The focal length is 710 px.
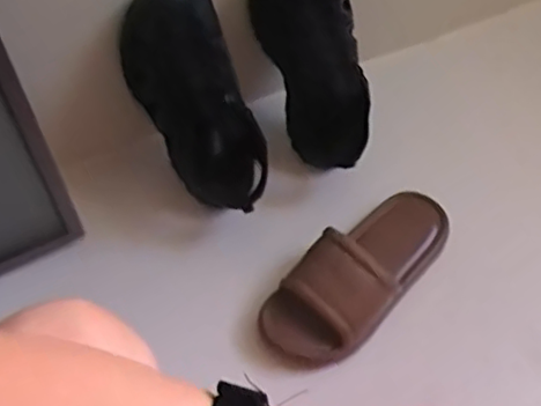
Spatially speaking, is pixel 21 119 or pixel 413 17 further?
pixel 413 17

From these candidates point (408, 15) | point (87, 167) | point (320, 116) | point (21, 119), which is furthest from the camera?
point (408, 15)

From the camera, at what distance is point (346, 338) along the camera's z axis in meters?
0.825

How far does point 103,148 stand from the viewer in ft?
3.330

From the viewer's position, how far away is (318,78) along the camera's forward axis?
2.779 ft

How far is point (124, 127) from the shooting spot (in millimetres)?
989

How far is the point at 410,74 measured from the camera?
1036mm

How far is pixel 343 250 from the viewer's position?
831 millimetres

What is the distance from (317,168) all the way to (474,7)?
748 mm

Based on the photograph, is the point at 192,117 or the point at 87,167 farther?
the point at 87,167

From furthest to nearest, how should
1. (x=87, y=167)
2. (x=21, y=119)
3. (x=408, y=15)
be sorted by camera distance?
(x=408, y=15) > (x=87, y=167) > (x=21, y=119)

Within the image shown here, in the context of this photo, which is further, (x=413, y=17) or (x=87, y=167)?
(x=413, y=17)

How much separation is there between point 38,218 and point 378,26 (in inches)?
33.51

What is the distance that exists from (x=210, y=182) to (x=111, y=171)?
9.21 inches

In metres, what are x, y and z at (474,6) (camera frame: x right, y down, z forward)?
(0.427, -0.412, 1.492)

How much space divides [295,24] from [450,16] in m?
0.764

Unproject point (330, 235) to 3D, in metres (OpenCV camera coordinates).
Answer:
(0.069, 0.037, 0.836)

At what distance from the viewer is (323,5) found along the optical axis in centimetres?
80.2

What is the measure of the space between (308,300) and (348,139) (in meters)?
0.210

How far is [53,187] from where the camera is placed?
2.785ft

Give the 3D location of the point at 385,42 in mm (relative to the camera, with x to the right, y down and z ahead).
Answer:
(238, -332, 1470)

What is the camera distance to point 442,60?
105.4 centimetres

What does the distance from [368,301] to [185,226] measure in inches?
10.47
